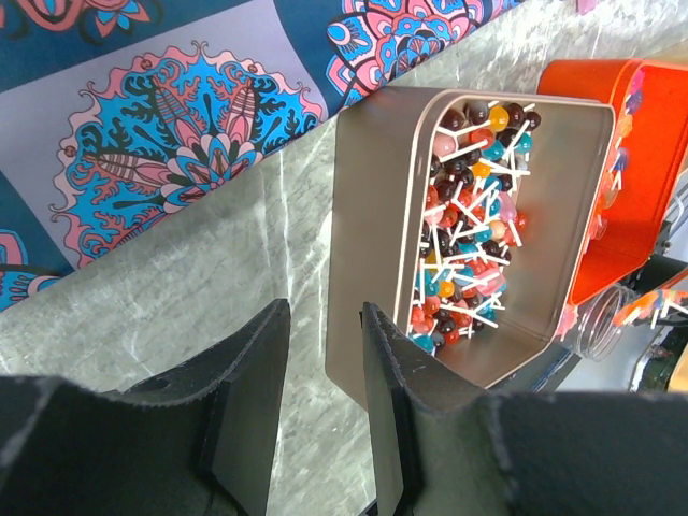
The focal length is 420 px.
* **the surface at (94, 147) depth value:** 6 inches
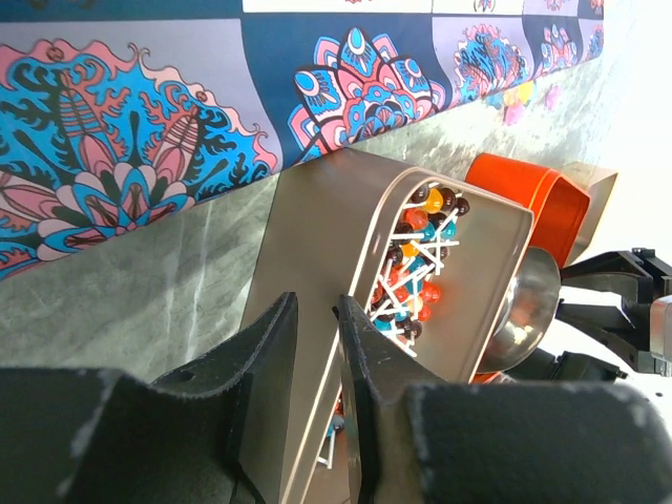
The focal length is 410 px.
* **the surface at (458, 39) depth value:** 9 inches
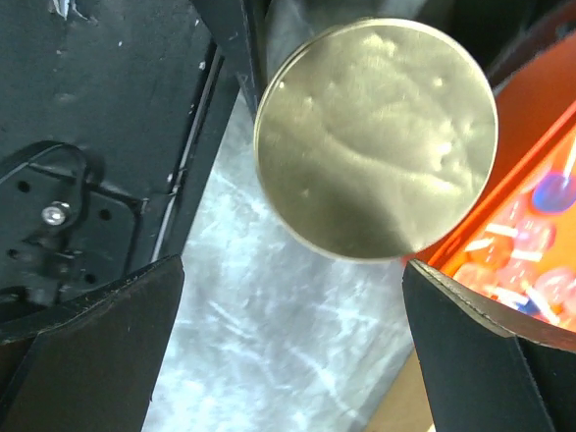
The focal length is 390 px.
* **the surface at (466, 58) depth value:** 5 inches
